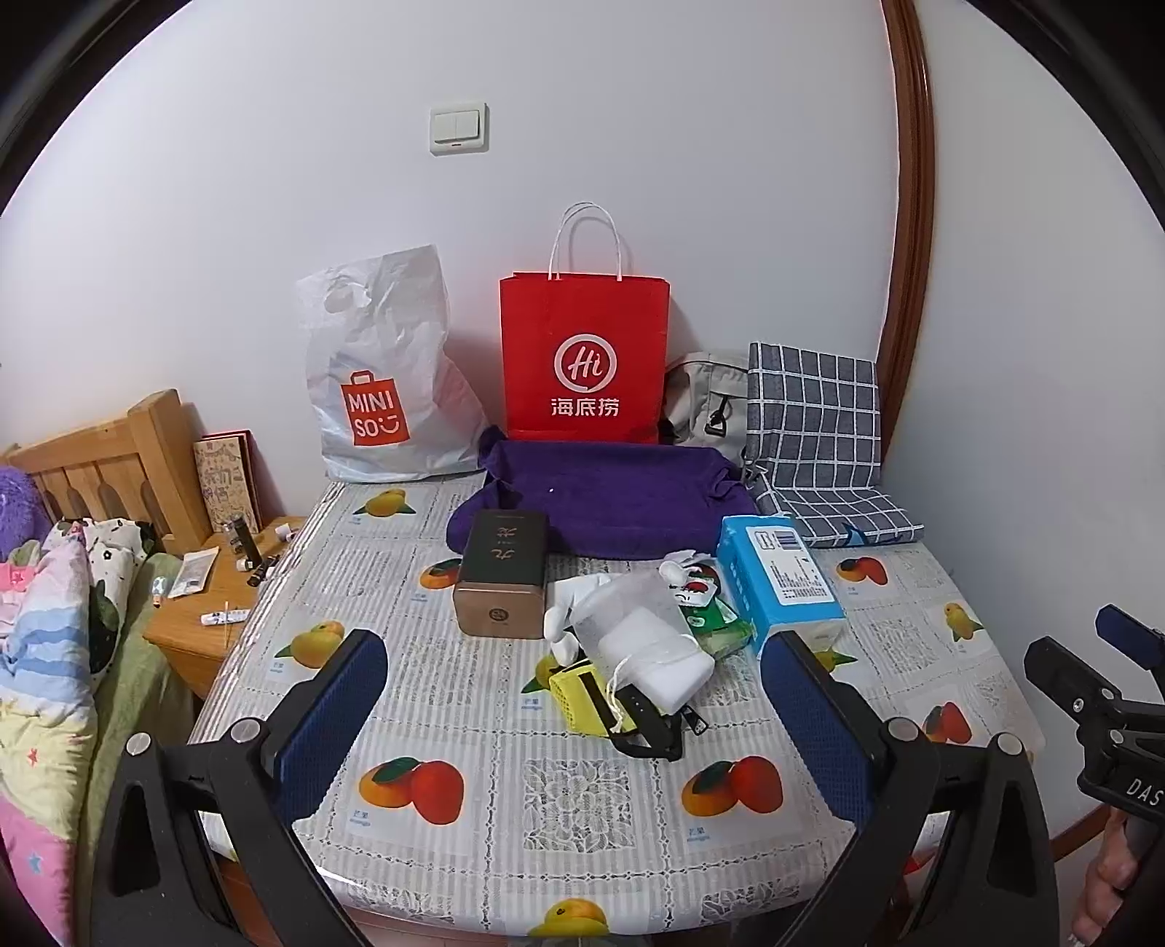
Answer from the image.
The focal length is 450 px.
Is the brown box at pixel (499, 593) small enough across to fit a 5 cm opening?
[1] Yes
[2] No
2
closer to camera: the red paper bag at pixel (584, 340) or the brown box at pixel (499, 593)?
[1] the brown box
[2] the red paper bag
1
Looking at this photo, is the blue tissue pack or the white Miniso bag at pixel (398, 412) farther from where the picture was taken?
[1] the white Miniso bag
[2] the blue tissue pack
1
